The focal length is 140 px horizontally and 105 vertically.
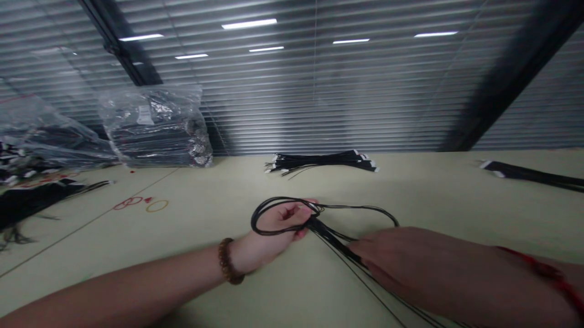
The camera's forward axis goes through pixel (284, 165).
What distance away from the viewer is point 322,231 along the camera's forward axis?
0.680 ft

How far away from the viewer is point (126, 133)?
0.471 meters

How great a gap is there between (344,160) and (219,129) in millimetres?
496

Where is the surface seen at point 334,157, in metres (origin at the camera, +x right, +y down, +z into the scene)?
(0.174, -0.036, 0.506)

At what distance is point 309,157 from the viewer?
517 millimetres

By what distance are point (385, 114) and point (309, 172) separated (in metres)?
0.369

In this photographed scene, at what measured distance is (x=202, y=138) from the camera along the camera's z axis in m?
0.479

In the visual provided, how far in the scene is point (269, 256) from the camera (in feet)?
0.602

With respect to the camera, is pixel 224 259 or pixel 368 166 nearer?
pixel 224 259

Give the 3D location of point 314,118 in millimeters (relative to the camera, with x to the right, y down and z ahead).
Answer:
(105, -218, 504)

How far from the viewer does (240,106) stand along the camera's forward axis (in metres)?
0.501

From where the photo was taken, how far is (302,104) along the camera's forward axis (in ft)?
1.561

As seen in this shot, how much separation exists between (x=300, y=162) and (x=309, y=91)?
0.298m

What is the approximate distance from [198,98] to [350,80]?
1.505 ft

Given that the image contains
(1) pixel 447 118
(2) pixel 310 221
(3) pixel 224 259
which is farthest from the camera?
(1) pixel 447 118

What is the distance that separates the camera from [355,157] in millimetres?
502

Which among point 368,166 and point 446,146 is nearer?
point 368,166

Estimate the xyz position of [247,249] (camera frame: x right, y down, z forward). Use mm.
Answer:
(-43, 133, 171)

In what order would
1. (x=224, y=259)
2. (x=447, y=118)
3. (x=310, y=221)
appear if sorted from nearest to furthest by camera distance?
1. (x=224, y=259)
2. (x=310, y=221)
3. (x=447, y=118)

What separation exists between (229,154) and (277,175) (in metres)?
0.331

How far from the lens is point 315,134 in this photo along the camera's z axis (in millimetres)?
555

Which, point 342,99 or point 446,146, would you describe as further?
point 446,146

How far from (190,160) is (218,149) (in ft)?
0.535
